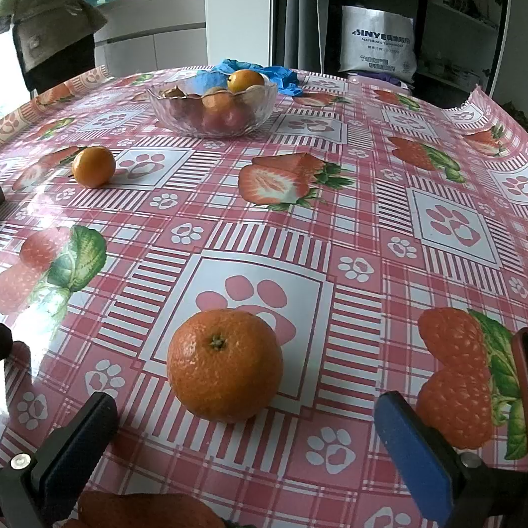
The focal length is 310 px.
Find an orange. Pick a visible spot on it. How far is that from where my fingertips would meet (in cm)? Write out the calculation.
Where the fingertips would meet: pixel (247, 393), depth ≈ 12.9 cm
Orange: pixel (225, 364), depth ≈ 9.1 cm
Forward = object depth - fingertip depth = 9.1 - 12.9 = -3.8 cm
Right of the fingertips ≈ -0.7 cm
Down from the fingertips ≈ -2.0 cm
Distance = sqrt(forward^2 + right^2 + down^2) = sqrt((-3.8)^2 + (-0.7)^2 + (-2.0)^2) = 4.4 cm
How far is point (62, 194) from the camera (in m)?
0.207
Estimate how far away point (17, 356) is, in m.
0.123
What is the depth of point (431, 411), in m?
0.107
